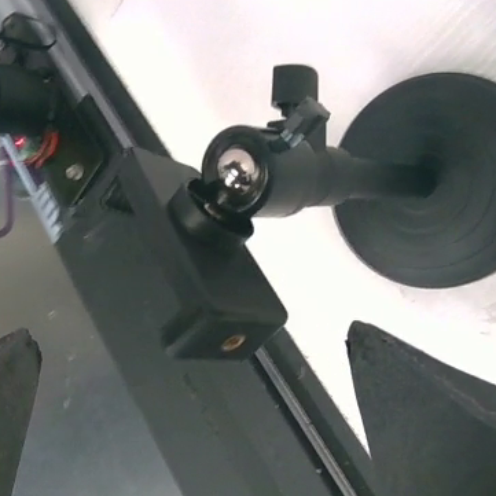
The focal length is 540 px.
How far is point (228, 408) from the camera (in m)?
0.391
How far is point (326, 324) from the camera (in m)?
0.337
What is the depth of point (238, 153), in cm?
15.3
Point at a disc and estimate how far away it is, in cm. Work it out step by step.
Position in the image: (460, 124)
Edges: (437, 287), (455, 74)
Apparent span = √((455 − 437)² + (287 − 74)²) = 214 px
Physical span ≈ 10.9 cm
Depth = focal length × physical span / apparent span = 540 × 10.9 / 214 = 27.5 cm
